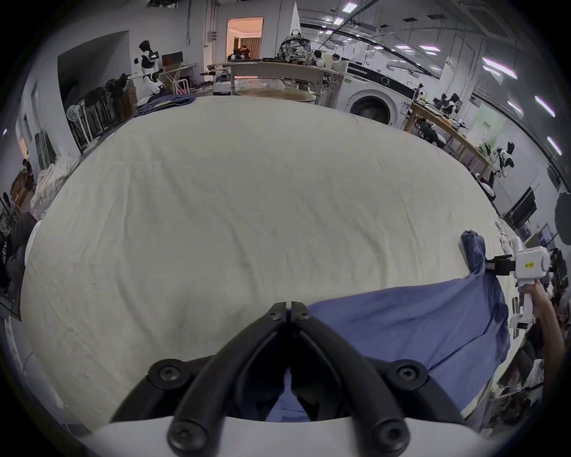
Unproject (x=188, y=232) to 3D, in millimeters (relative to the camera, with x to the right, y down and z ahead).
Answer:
(-128, 5, 201)

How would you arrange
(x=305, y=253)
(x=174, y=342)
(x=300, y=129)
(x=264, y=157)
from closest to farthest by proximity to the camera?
(x=174, y=342) < (x=305, y=253) < (x=264, y=157) < (x=300, y=129)

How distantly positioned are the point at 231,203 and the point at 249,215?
37mm

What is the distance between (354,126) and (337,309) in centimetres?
63.1

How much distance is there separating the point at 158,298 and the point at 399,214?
0.408 m

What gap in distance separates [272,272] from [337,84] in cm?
140.6

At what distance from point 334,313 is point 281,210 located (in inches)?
6.14

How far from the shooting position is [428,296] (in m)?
0.158

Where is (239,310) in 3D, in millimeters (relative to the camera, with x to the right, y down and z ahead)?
(-49, 87, 163)

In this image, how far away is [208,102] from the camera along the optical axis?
52.4 cm

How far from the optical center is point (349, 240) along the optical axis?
0.769 ft

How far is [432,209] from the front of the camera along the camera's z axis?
0.315 metres

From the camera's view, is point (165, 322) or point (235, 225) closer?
point (165, 322)

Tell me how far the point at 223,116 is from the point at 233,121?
6.0 cm

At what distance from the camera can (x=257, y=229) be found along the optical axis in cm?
22.1

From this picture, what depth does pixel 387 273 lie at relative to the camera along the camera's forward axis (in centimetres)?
21.3

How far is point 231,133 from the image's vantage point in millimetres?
362

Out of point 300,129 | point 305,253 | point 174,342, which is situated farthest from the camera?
point 300,129

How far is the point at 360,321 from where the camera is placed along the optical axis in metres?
0.147

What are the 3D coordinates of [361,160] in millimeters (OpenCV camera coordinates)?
(187, -169, 370)

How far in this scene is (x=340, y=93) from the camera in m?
0.934

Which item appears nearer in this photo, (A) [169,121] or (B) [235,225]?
(B) [235,225]
